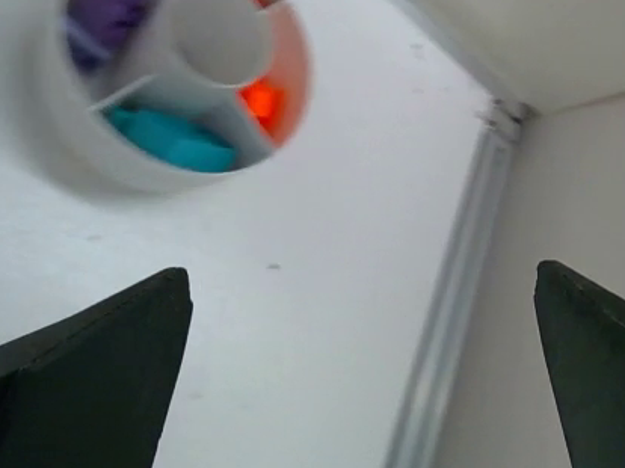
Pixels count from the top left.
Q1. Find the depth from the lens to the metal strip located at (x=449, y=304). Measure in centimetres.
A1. 56.9 cm.

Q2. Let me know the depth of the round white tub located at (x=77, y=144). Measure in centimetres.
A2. 36.0 cm.

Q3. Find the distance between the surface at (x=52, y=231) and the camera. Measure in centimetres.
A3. 38.0 cm.

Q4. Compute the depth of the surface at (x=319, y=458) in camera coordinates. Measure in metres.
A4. 0.466 m.

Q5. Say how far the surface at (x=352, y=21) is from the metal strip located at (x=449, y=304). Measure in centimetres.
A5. 27.8 cm.

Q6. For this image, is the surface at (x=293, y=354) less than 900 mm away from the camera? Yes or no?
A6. Yes.

